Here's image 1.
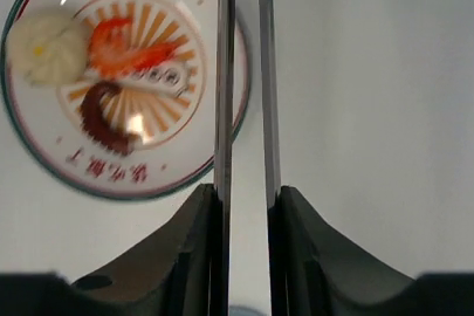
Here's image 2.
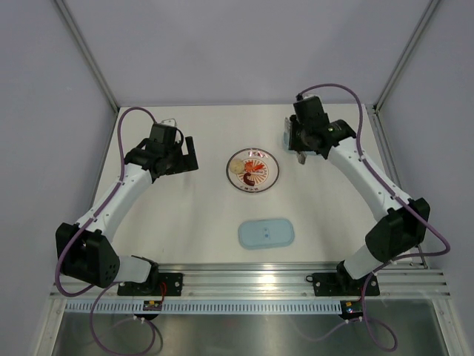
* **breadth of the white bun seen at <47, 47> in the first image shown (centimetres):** 5.6
